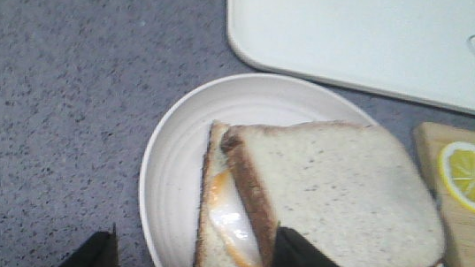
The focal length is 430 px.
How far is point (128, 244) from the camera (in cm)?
25.9
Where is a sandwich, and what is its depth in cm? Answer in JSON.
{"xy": [340, 182], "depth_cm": 26.1}
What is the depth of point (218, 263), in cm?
24.9
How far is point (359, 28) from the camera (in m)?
0.402
